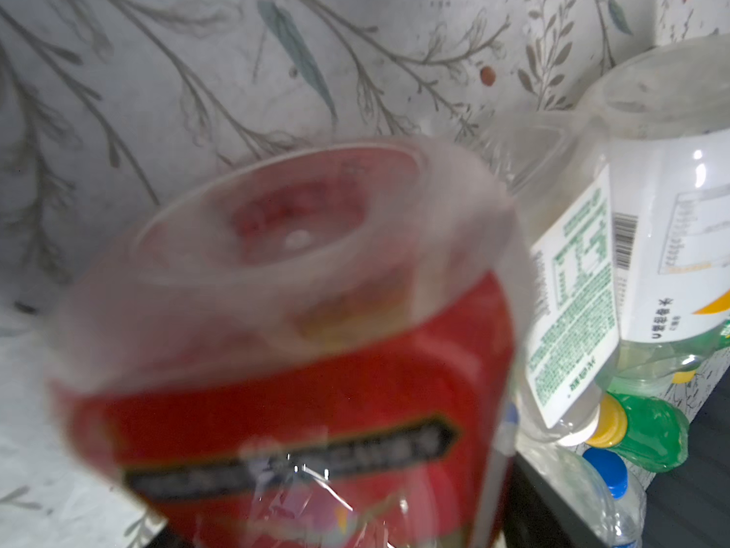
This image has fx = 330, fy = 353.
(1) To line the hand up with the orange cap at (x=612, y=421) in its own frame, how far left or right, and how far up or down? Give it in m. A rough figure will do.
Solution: 0.13 meters right, 0.06 meters down
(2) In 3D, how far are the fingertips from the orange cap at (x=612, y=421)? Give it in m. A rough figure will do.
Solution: roughly 0.16 meters
